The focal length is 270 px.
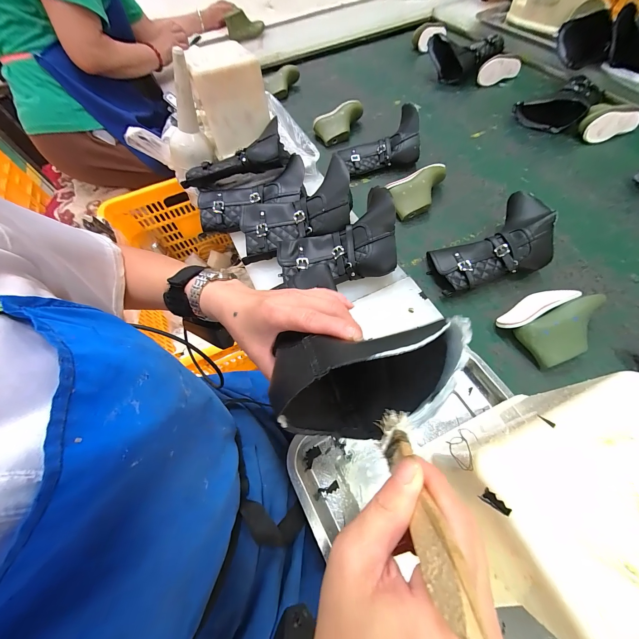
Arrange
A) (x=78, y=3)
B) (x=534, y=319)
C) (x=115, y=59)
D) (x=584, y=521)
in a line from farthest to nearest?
(x=115, y=59) → (x=78, y=3) → (x=534, y=319) → (x=584, y=521)

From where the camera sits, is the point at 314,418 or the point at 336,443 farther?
the point at 336,443

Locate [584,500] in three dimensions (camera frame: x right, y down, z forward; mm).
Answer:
(166, 114, 169)

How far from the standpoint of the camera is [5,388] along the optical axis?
12.4 centimetres

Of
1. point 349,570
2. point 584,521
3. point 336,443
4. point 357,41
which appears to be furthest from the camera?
point 357,41

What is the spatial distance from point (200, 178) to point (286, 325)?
471 mm

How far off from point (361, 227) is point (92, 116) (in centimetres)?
84.8

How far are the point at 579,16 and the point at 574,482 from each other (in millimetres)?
1253

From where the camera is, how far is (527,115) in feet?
2.427

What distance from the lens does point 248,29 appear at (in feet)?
3.001

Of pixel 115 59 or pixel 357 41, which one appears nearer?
pixel 115 59

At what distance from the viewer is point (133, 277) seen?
0.298 metres

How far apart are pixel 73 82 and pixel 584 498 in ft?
3.916

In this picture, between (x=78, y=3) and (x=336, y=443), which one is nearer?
(x=336, y=443)

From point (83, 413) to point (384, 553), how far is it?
0.152m

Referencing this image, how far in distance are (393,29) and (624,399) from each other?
61.16 inches

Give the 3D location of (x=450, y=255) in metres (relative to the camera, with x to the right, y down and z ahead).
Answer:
(0.246, -0.121, 0.501)

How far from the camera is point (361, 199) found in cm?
66.6

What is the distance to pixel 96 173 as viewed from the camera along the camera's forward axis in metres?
0.815

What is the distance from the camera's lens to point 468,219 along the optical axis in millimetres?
593

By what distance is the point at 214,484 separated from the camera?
0.219 m

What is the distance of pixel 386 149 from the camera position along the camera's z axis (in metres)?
0.660

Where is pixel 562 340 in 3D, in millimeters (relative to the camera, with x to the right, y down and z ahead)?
(371, 33, 409)
